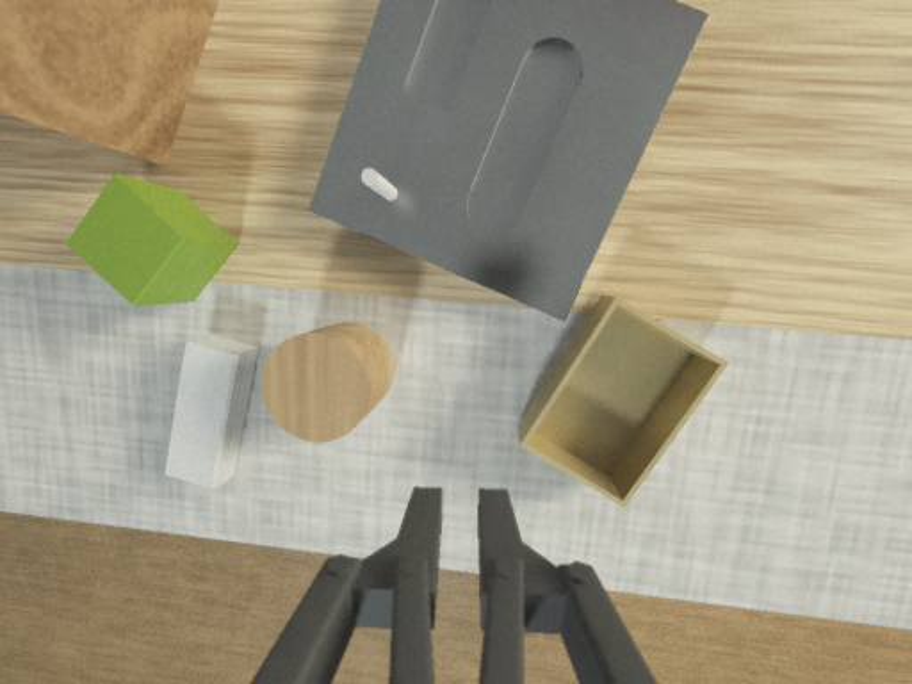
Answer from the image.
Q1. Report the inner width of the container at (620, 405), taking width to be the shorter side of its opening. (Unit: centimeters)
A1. 4

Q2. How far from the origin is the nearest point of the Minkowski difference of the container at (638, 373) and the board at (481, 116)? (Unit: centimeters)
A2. 1

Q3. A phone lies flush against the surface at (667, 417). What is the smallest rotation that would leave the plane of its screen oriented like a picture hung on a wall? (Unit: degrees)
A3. 0

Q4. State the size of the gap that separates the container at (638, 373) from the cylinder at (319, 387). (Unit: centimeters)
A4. 6

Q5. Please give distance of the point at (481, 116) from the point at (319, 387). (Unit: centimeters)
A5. 12

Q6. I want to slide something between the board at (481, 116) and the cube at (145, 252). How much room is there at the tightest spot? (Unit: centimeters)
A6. 4

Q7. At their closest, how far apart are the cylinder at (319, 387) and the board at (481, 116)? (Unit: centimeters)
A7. 4

